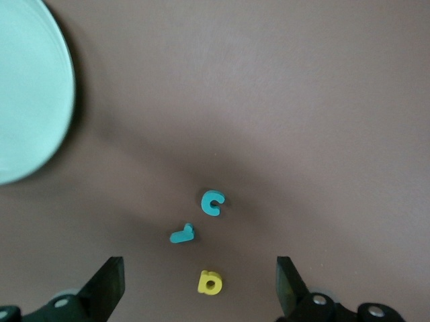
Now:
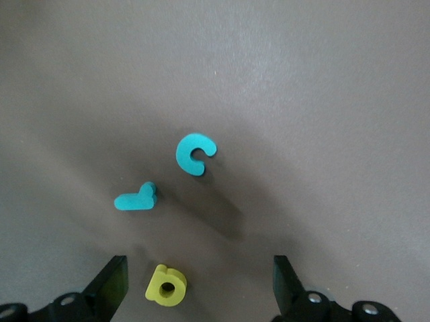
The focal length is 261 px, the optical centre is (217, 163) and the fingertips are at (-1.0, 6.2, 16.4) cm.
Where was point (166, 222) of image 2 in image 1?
[203, 245]
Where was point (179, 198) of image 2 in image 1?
[208, 230]
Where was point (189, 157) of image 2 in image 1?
[209, 206]
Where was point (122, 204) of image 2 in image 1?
[175, 239]
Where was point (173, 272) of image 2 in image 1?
[212, 273]
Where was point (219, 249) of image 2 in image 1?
[238, 256]
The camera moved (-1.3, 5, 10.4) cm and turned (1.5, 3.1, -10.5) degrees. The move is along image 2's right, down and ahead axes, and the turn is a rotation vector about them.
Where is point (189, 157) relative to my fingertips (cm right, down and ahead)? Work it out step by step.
In image 1: (209, 206)
Lens distortion: small
Without the rotation = (209, 206) rotated by (-1.5, -3.1, 10.5) degrees = (186, 210)
Shift in y = 210 − 157 = 53 px
Pixels from centre = 210 − 163 = 47 px
Depth = (focal length × move down − pixels from centre × move ahead) / shift = (261 × 5 − 47 × 10.4) / 53 = (1305 − 488.8) / 53 = 816.2 / 53 = 15.4 cm
Right of the camera = (x − centre x) × depth / focal length = (189 − 217) × 15.4 / 261 = -1.7 cm
Down from the camera = (y − centre y) × depth / focal length = (157 − 163) × 15.4 / 261 = -0.4 cm
From the fingertips = (right, down, depth) − fingertips = (-1.7, -0.4, 15.4) − (-1.0, 6.2, 16.4) = (-0.7, -6.6, -1.0) cm
Between the fingers? no
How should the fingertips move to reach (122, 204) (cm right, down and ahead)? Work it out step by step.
In image 1: (175, 239)
Lens distortion: small
Without the rotation = (175, 239) rotated by (-1.5, -3.1, 10.5) degrees = (146, 237)
Shift in y = 237 − 204 = 33 px
Pixels from centre = 237 − 163 = 74 px
Depth = (focal length × move down − pixels from centre × move ahead) / shift = (261 × 5 − 74 × 10.4) / 33 = (1305 − 769.6) / 33 = 535.4 / 33 = 16.2 cm
Right of the camera = (x − centre x) × depth / focal length = (122 − 217) × 16.2 / 261 = -5.9 cm
Down from the camera = (y − centre y) × depth / focal length = (204 − 163) × 16.2 / 261 = 2.5 cm
From the fingertips = (right, down, depth) − fingertips = (-5.9, 2.5, 16.2) − (-1.0, 6.2, 16.4) = (-4.9, -3.7, -0.2) cm
Between the fingers? no
